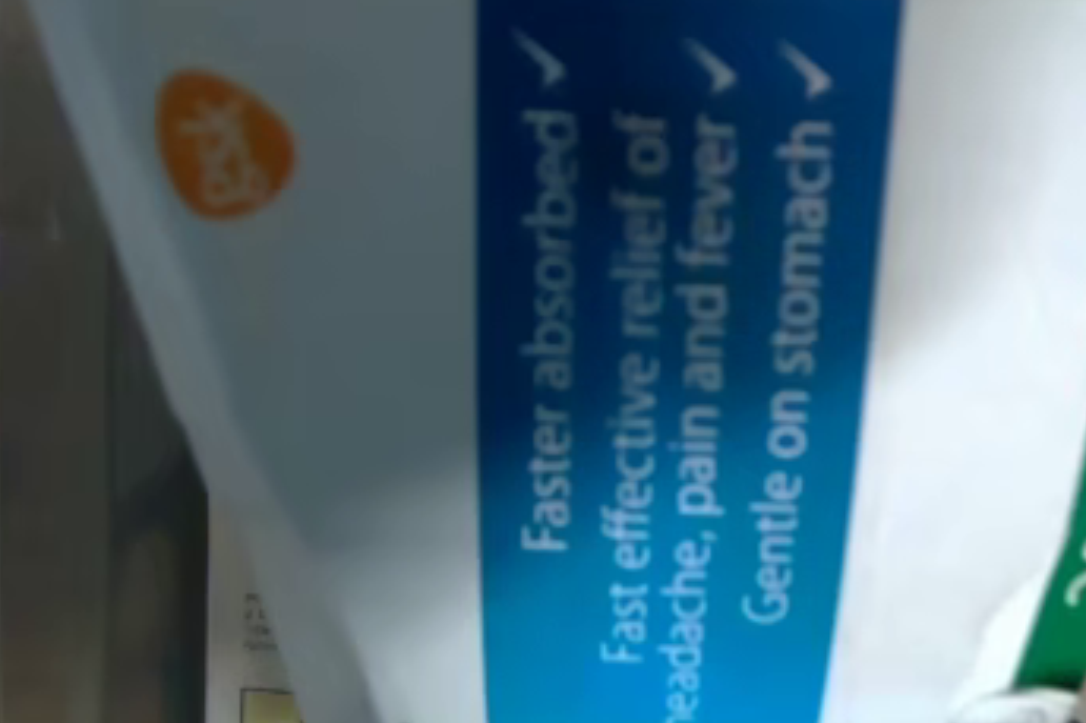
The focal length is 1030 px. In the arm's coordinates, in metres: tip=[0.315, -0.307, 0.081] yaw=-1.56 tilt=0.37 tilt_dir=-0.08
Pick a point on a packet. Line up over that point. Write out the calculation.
Packet: pixel (727, 181)
Spot straight below the gripper: (657, 668)
Gap right in the picture ≈ 0.001 m
Gap up in the picture ≈ 0.043 m
Picture right, in the arm's axes = (cos(yaw), sin(yaw)) = (cos(-1.56), sin(-1.56)) = (0.011, -1.000)
Picture up, in the arm's axes = (-sin(yaw), cos(yaw)) = (1.000, 0.011)
Move = gap right × picture right + gap up × picture up = 0.001 × (0.011, -1.000) + 0.043 × (1.000, 0.011) = (0.043, -0.001) m
New position = tip + move = (0.315, -0.307) + (0.043, -0.001) = (0.358, -0.308) m
Length of the move = √(0.043² + (-0.001)²) = 0.043 m
Lined up to begin with (within 0.02 m)? 0.043 ≥ 0.02, so no
